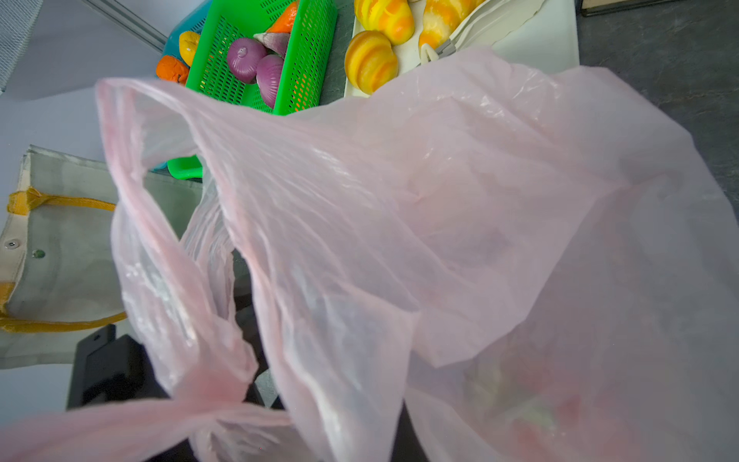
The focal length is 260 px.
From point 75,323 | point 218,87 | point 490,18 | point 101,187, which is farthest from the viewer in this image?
point 218,87

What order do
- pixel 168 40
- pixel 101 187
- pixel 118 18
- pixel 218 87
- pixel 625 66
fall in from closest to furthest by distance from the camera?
pixel 625 66 < pixel 101 187 < pixel 218 87 < pixel 118 18 < pixel 168 40

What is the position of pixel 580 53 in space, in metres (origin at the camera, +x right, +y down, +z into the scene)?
(0.192, -0.146, 0.240)

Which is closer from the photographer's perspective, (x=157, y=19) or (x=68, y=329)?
(x=68, y=329)

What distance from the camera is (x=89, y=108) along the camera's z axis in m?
0.58

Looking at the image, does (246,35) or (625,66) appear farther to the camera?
(246,35)

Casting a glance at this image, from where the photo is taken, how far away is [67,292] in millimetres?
351

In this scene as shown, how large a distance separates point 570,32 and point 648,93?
0.09m

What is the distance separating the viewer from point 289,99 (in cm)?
33.3

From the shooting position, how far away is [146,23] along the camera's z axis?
63.4 centimetres

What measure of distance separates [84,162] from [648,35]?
71.6 cm

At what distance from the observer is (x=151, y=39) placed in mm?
648

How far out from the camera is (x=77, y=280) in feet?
1.18

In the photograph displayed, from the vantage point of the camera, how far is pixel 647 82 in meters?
0.21

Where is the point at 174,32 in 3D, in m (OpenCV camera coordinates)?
(-0.484, -0.430, 0.628)

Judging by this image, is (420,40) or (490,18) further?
(420,40)

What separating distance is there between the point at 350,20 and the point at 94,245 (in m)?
0.51

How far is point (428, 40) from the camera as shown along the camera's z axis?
305 mm

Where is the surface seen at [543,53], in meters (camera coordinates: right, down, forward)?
(0.166, -0.154, 0.253)

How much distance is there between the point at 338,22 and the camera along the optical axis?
17.78 inches

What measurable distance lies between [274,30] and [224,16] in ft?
0.34

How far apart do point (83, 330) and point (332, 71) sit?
0.50 m

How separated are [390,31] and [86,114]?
2.304 feet
